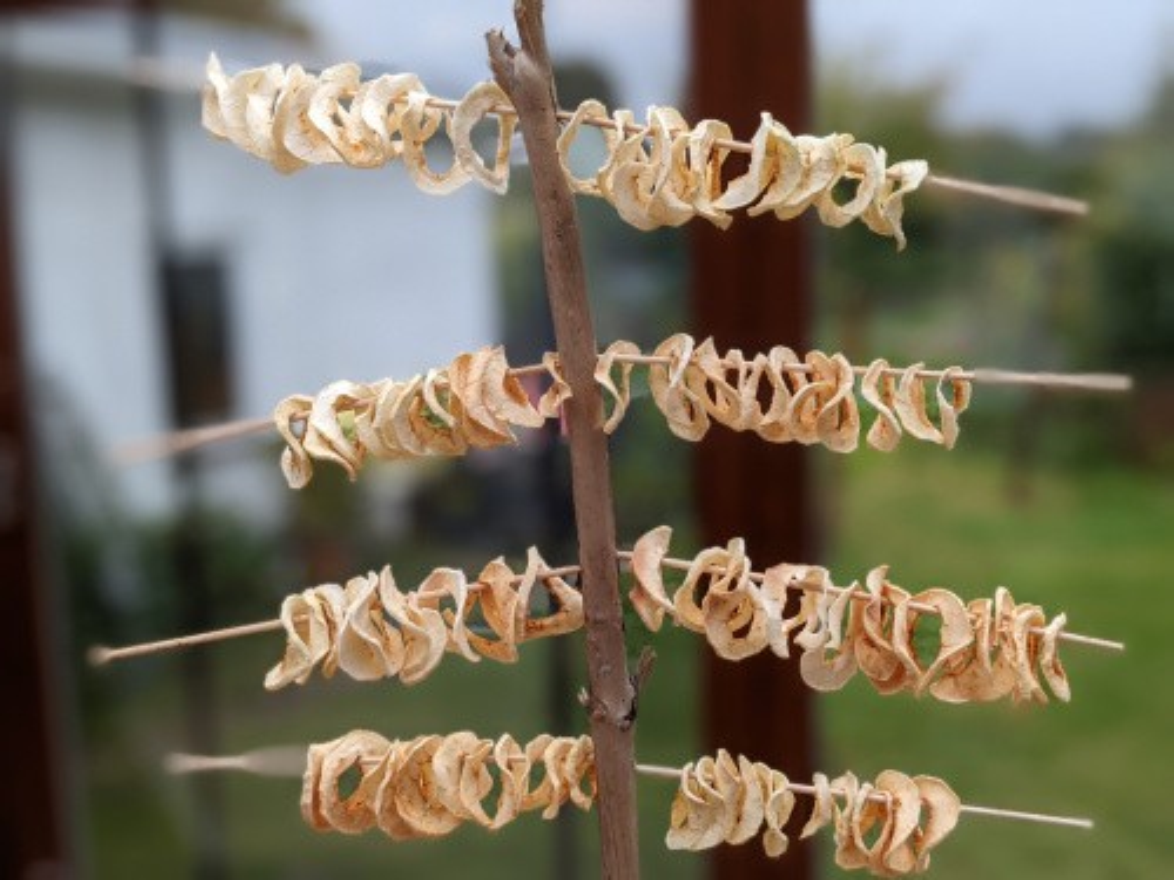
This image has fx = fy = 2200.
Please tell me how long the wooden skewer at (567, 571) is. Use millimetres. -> 302
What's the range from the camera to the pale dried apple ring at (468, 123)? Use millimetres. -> 606
